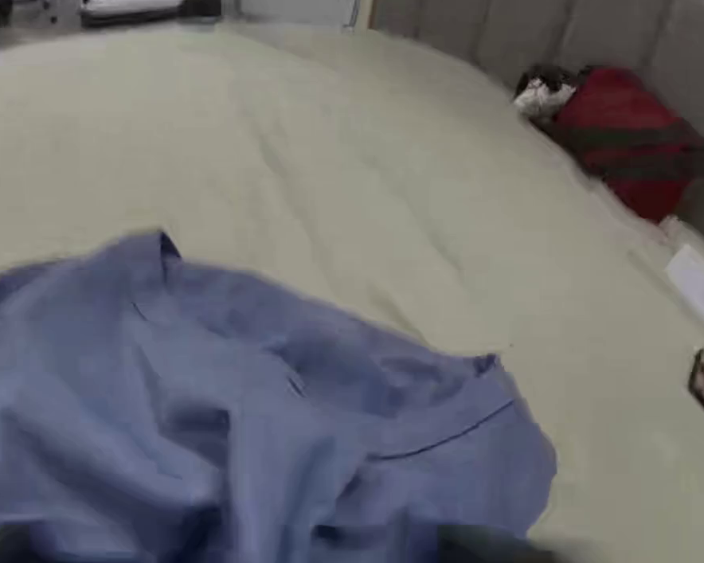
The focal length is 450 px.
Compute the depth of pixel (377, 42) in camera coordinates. 895 mm
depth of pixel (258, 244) 288 mm
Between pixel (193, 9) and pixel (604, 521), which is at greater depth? pixel (193, 9)
